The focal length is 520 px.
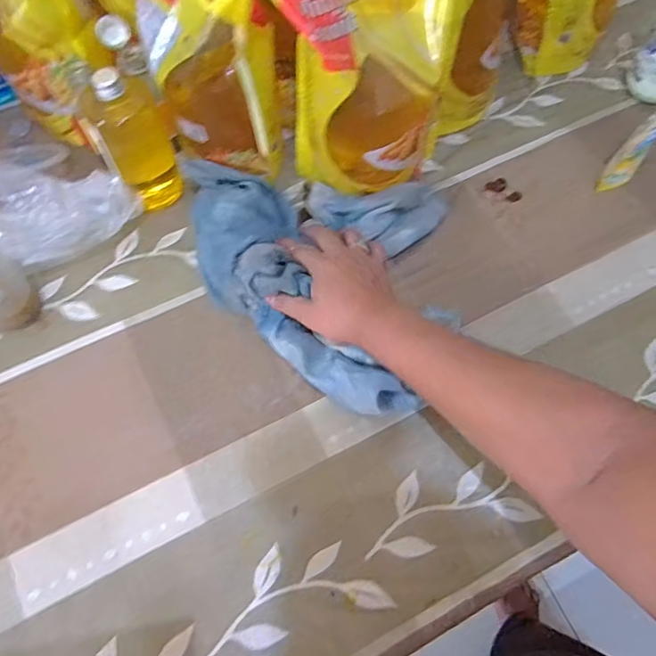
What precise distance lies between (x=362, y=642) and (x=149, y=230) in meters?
0.470

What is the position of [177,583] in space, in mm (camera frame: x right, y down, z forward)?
(-128, 218, 443)

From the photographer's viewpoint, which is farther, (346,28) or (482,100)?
(482,100)

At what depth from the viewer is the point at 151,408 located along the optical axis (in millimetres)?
509

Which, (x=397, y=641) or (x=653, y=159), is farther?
(x=653, y=159)

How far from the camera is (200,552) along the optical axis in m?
0.452

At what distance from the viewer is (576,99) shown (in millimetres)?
668

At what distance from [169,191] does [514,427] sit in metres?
0.484

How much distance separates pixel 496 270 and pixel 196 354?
345mm

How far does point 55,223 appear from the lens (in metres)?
0.553

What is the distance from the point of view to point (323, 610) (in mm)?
433

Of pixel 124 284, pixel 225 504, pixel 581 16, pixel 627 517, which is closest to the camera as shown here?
pixel 627 517

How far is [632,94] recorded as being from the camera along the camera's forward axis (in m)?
0.673

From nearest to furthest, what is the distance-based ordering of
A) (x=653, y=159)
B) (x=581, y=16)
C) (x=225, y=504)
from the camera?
(x=225, y=504), (x=581, y=16), (x=653, y=159)

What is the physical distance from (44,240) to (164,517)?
0.303 meters

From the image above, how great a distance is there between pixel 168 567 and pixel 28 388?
23.0cm

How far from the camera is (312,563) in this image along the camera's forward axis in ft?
1.476

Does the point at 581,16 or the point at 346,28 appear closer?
the point at 346,28

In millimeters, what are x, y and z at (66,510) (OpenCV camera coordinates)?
(-239, 167, 474)

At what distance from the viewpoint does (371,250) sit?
0.530 m

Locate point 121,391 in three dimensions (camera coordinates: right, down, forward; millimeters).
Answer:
(-207, 64, 519)

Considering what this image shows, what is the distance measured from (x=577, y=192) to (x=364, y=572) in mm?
484

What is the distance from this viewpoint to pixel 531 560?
44.0 centimetres
